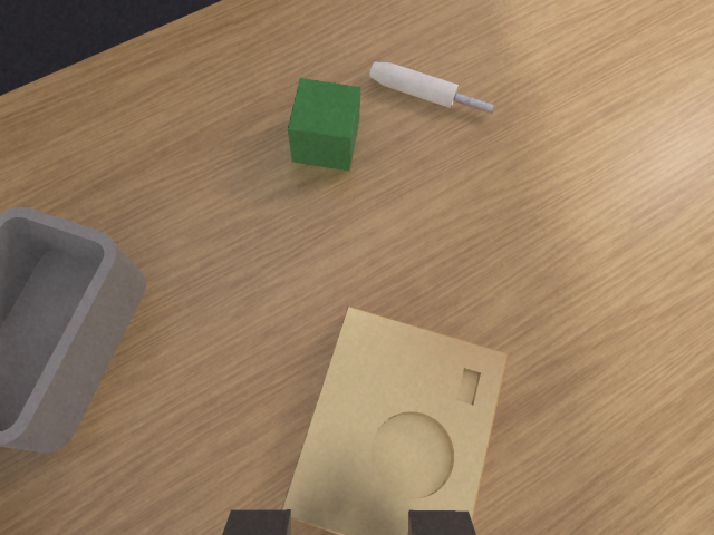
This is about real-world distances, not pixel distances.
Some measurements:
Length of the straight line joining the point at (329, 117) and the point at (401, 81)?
0.05 metres
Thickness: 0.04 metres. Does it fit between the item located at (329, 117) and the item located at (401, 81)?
nope
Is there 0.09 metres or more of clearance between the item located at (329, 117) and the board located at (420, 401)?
nope
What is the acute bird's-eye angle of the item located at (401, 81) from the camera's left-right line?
21 deg
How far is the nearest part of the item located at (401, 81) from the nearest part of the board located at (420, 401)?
0.10 metres
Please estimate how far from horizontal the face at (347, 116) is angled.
1 deg
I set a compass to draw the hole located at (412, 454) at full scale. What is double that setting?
0.03 metres
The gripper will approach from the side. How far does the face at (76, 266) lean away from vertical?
90 deg
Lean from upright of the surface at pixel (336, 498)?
90 deg
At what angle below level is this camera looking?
69 deg
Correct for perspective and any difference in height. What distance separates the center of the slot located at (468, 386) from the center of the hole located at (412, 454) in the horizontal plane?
0.03 metres
